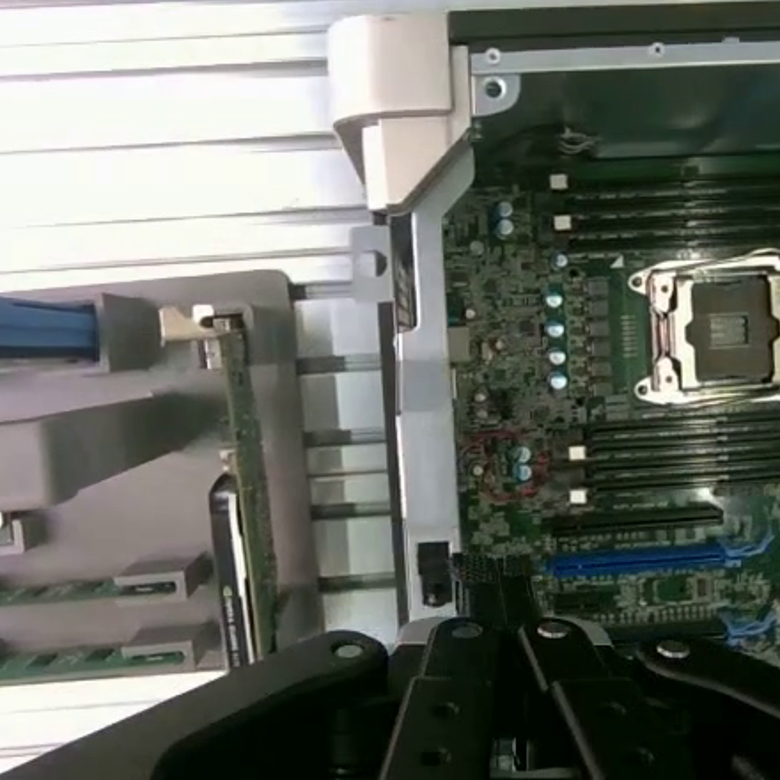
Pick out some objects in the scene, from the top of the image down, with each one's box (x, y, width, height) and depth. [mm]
blue plastic part: [550, 535, 223, 43], 359 mm
blue plastic part: [720, 610, 58, 35], 359 mm

